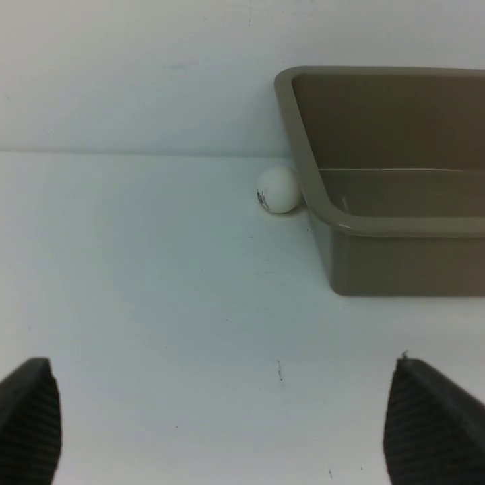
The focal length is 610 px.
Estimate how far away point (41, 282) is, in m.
0.449
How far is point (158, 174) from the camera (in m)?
0.564
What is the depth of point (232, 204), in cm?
53.6
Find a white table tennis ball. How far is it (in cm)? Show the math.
Pixel: (277, 180)
Edges: (279, 166), (279, 213)
Size in the image = 213 - 166 = 47 px
Actual size ≈ 4.0 cm
Distance = focal length * actual size / size in the image = 610 * 4.0 / 47 = 51.9 cm
